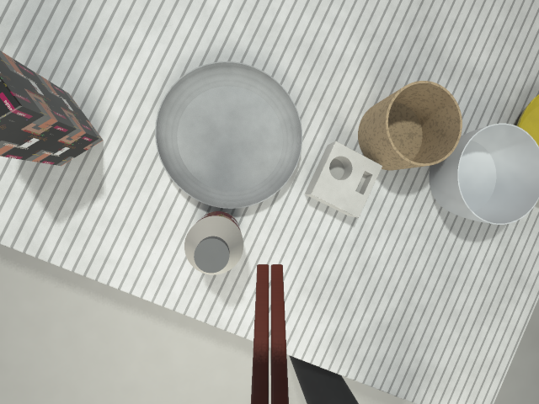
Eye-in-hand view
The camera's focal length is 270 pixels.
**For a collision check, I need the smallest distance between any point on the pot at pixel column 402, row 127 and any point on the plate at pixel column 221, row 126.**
9.1 cm

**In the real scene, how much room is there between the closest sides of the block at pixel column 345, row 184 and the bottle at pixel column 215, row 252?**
10.3 cm

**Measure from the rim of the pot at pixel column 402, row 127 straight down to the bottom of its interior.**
6.8 cm

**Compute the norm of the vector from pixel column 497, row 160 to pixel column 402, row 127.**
16.7 cm

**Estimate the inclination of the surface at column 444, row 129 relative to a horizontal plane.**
90°

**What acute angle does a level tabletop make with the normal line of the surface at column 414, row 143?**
90°

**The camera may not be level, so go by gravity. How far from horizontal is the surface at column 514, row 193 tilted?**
82°

